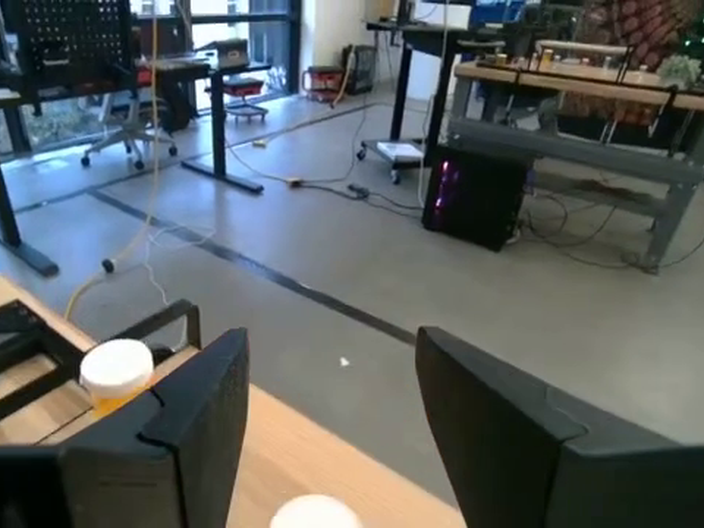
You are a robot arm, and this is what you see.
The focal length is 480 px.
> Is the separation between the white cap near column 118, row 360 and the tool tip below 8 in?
yes
